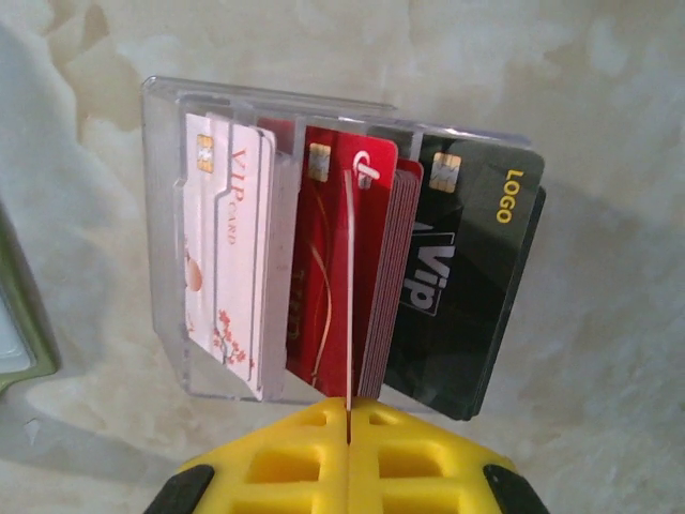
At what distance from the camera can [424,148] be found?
0.416 ft

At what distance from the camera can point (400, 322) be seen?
0.492ft

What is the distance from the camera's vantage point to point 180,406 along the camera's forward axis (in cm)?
20.6

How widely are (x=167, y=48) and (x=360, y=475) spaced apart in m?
0.150

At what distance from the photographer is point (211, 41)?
148 millimetres

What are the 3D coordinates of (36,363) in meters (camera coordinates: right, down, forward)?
(-0.132, 0.044, 0.180)

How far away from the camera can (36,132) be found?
0.147 m

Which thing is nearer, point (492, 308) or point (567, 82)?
point (492, 308)

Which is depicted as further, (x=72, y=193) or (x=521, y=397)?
(x=521, y=397)

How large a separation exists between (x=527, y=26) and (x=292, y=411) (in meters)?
0.209

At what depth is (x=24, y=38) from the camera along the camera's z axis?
0.448ft

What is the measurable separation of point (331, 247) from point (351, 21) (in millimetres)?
88

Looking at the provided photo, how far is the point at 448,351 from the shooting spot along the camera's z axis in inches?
5.62

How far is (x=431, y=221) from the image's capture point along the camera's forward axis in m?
0.134

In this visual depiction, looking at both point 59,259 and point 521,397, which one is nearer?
point 59,259

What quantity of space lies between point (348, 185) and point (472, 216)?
0.039 m

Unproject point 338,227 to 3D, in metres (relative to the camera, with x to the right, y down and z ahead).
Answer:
(-0.001, -0.010, 0.129)
